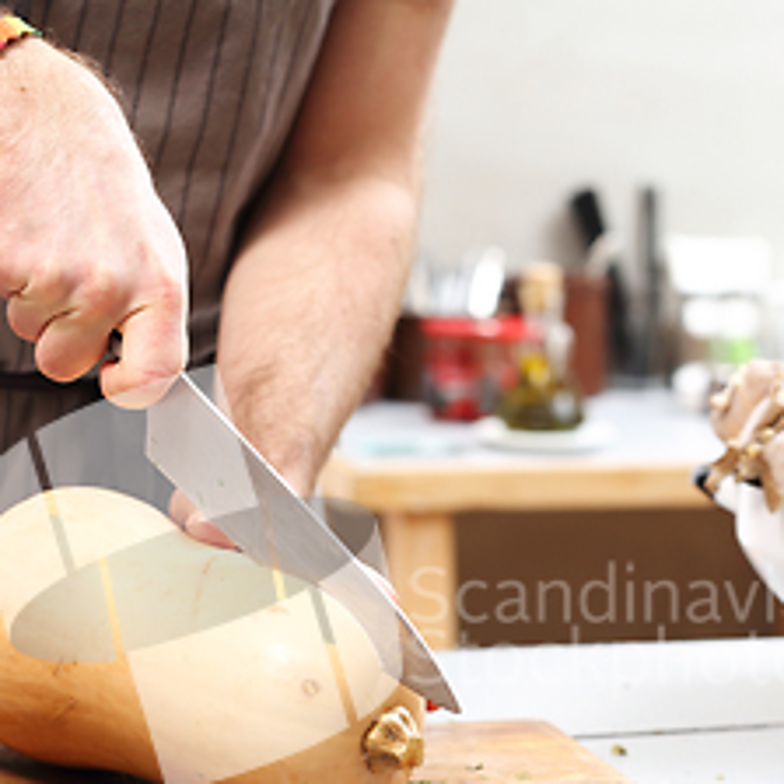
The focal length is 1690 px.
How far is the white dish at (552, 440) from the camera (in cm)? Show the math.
Edges: (473, 435), (614, 437)
Physical size ≈ 23.4 cm
Apparent size = √((614 − 473)² + (437 − 435)²) = 141 px
Depth = focal length × physical size / apparent size = 1690 × 23.4 / 141 = 280.5 cm
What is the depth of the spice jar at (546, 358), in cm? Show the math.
Edges: (541, 264), (540, 431)
Physical size ≈ 28.3 cm
Apparent size = √((541 − 540)² + (431 − 264)²) = 167 px
Depth = focal length × physical size / apparent size = 1690 × 28.3 / 167 = 286.4 cm
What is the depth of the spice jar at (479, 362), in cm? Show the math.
Edges: (420, 330), (527, 330)
Physical size ≈ 21.1 cm
Apparent size = 527 − 420 = 107 px
Depth = focal length × physical size / apparent size = 1690 × 21.1 / 107 = 333.3 cm
